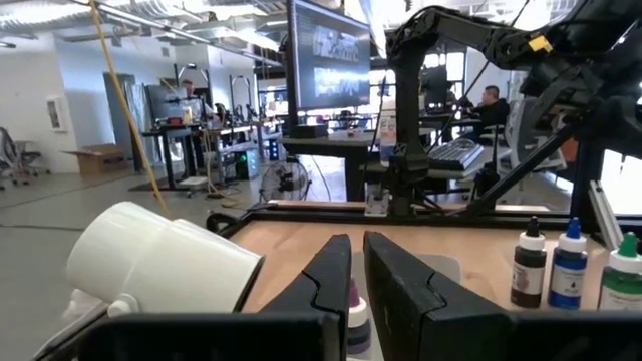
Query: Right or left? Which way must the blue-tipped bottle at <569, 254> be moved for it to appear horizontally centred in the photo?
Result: left
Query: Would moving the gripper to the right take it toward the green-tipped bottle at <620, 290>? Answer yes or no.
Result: yes
